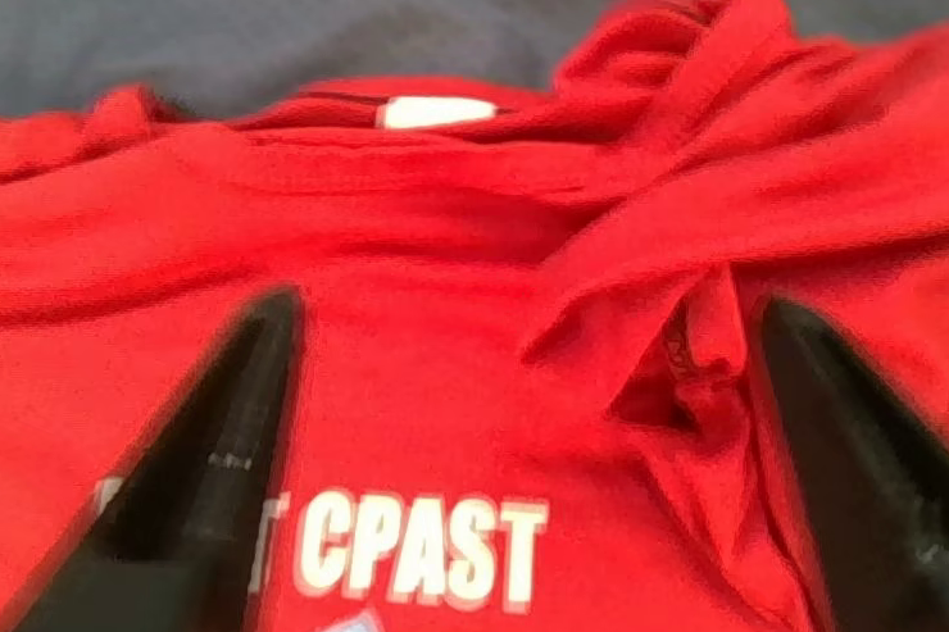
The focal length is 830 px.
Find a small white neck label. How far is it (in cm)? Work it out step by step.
Position in the image: (408, 110)
Opposite edges: (378, 112), (495, 112)
Apparent size = 495 - 378 = 117 px
Physical size ≈ 3.4 cm
Distance = focal length * physical size / apparent size = 830 * 3.4 / 117 = 24.1 cm
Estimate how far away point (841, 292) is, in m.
0.194
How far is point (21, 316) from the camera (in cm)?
26.7
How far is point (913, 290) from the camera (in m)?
0.193
